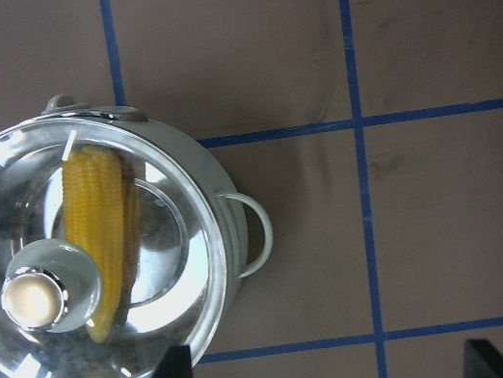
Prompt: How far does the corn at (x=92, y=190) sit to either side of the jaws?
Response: Left: 182 mm.

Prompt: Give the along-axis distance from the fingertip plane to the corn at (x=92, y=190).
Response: About 224 mm.

